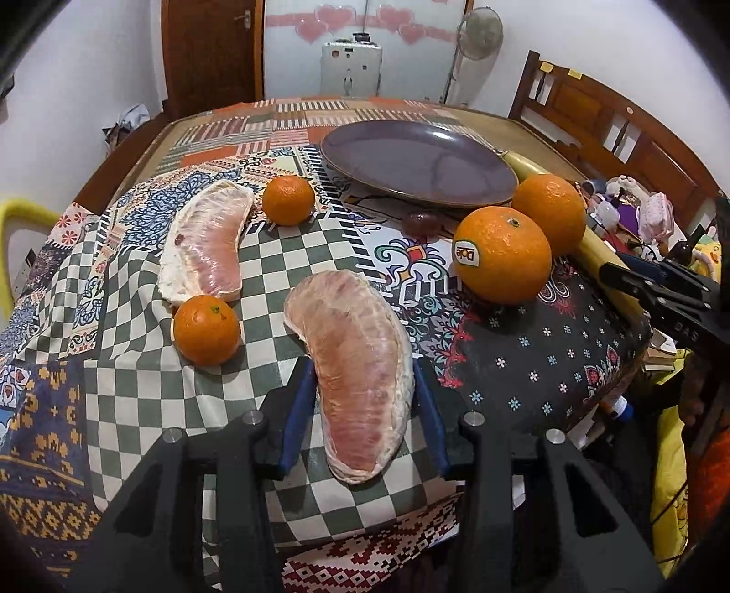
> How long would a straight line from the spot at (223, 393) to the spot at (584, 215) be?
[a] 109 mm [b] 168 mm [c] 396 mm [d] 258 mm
[d] 258 mm
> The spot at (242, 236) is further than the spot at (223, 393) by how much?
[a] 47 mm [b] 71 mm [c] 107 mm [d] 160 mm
[b] 71 mm
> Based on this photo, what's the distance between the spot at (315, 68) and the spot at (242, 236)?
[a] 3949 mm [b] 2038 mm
[b] 2038 mm
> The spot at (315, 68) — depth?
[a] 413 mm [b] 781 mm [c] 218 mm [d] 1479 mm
[d] 1479 mm
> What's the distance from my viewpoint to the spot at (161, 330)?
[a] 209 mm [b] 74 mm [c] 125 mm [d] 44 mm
[c] 125 mm
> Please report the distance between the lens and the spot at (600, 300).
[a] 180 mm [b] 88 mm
[a] 180 mm
